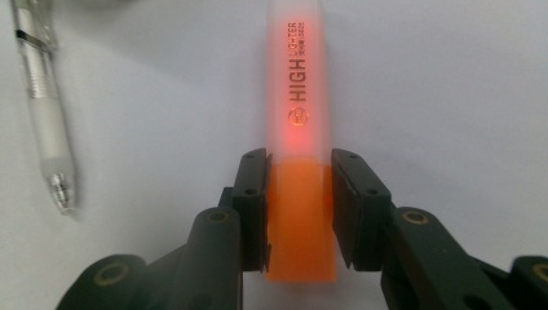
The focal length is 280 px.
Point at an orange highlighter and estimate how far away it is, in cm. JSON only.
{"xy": [301, 238], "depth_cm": 7.8}
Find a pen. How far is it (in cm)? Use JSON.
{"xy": [32, 34], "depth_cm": 13.7}
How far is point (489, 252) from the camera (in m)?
0.110
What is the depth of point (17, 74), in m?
0.140
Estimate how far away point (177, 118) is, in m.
0.131
